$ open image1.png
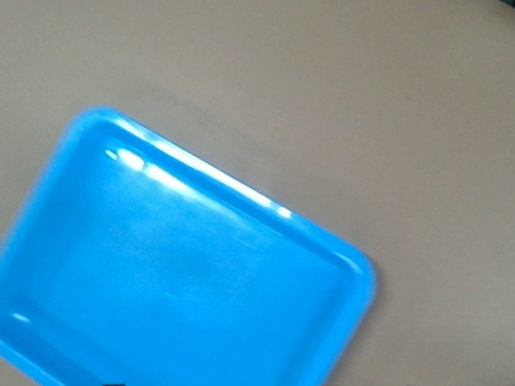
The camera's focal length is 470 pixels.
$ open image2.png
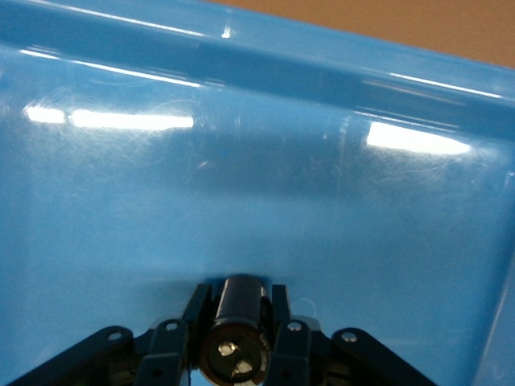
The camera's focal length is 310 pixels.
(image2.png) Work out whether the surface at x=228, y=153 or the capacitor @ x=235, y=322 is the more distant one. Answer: The surface at x=228, y=153
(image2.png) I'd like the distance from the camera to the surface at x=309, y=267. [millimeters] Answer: Approximately 165 mm
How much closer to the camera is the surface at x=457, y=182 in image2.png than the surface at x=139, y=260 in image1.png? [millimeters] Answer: 311 mm
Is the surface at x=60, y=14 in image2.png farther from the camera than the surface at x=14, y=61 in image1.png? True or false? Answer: False
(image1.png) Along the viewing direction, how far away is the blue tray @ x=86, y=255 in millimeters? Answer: Approximately 488 mm
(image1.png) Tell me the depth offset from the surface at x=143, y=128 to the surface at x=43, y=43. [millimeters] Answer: Approximately 70 mm
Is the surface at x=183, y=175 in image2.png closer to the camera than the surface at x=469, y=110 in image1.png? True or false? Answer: True
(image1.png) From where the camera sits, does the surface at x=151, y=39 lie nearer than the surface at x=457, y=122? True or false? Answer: False
